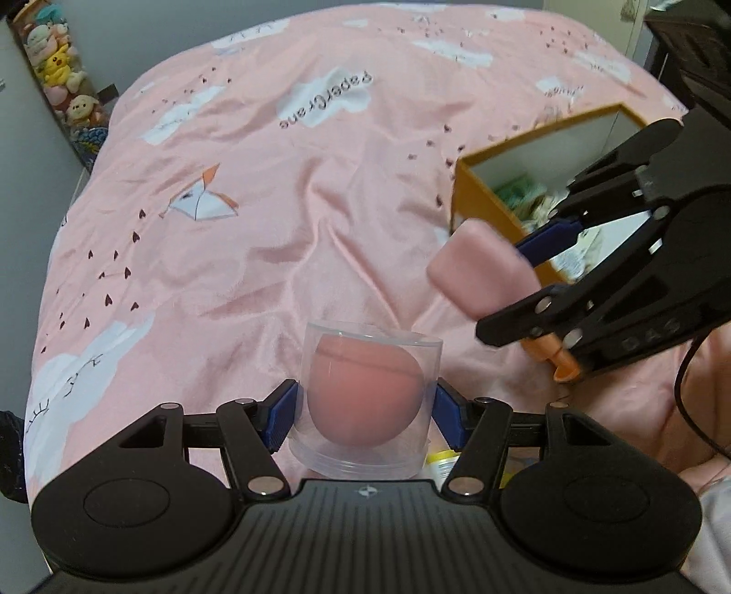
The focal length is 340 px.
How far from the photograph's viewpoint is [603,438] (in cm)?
6.7

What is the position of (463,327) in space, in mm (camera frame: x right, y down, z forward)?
(86, 20, 302)

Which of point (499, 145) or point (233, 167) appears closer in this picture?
point (499, 145)

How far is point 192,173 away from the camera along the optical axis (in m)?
0.411

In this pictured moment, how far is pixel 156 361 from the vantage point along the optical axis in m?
0.203

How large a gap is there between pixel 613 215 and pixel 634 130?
344mm

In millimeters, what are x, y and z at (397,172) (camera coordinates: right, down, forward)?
(33, -151, 366)

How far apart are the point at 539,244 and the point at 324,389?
138mm

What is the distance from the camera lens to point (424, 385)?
5.18 inches

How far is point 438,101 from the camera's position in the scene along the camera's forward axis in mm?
461

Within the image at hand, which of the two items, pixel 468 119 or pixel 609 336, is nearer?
pixel 609 336

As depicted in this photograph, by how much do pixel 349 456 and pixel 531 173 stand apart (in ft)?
1.221

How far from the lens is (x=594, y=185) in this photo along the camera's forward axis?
0.148 meters

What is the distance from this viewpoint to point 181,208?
1.098 feet

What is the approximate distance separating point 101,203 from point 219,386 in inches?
17.26

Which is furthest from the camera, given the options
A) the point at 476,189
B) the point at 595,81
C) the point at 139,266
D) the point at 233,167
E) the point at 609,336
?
the point at 595,81

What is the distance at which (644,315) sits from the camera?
0.247ft

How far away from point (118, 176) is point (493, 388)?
2.023 ft

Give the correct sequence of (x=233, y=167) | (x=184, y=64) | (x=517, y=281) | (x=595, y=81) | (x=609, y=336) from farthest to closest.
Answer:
(x=184, y=64) > (x=595, y=81) > (x=233, y=167) > (x=517, y=281) > (x=609, y=336)

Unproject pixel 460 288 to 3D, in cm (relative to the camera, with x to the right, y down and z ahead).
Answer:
(4.6, -0.8, 16.6)

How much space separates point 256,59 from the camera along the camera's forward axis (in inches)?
20.80

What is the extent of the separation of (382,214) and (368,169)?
0.068 meters

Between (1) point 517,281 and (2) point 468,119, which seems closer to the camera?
(1) point 517,281
